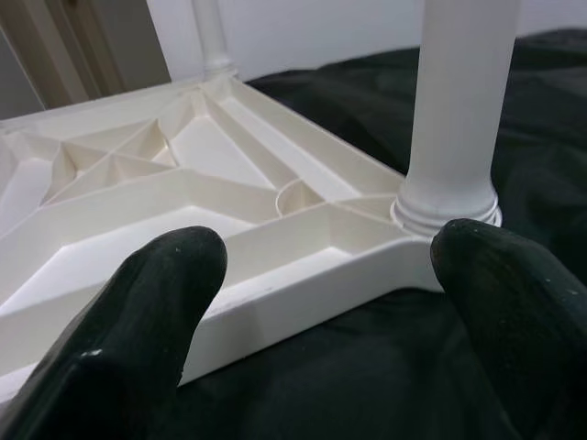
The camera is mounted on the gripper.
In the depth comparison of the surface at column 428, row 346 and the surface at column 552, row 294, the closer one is the surface at column 552, row 294.
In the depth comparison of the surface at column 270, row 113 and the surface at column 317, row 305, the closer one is the surface at column 317, row 305.
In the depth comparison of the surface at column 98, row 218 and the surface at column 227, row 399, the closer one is the surface at column 227, row 399.
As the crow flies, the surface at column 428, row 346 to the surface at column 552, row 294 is 11.0 cm.
